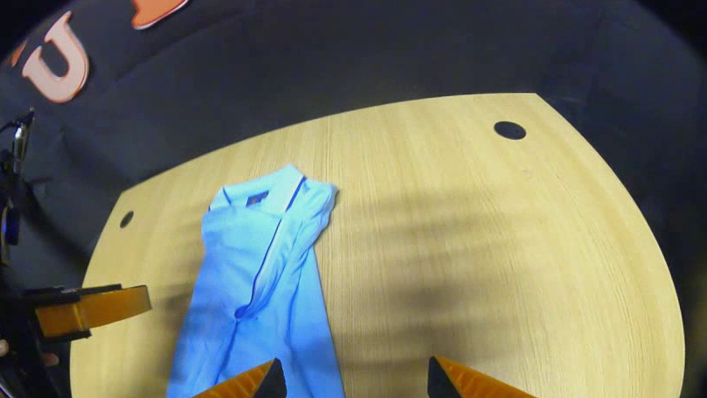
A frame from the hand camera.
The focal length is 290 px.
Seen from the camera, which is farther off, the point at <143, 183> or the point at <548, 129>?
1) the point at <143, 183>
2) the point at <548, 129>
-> 1
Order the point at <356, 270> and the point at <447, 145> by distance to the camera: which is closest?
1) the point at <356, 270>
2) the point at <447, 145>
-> 1
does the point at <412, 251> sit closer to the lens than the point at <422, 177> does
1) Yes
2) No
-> 1
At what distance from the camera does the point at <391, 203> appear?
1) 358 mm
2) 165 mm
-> 1
